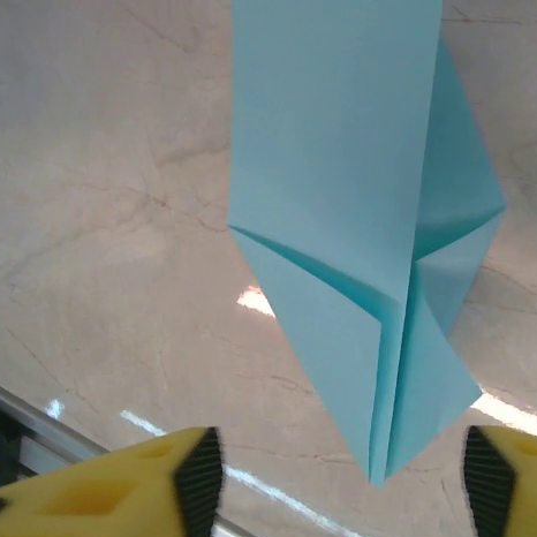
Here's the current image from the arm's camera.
> how much to nudge the hand left or right for the marble
A. right by 5 in
B. left by 5 in
B. left by 5 in
> How far ahead, along the approach direction, is the marble from the gripper fingers?
A. 5 in
B. 11 in
C. 3 in
A. 5 in
